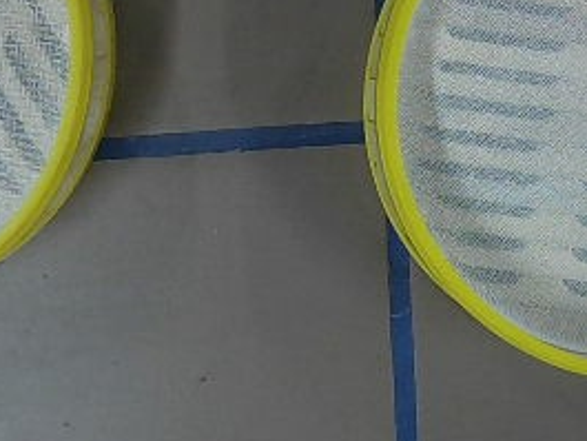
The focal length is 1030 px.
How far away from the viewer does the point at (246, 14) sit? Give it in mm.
453 mm
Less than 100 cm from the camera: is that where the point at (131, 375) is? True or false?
True
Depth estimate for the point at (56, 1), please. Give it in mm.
422 mm
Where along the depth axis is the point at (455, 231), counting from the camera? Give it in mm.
439 mm
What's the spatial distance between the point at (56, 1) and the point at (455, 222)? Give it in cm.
18.9 cm
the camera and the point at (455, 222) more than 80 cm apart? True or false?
False
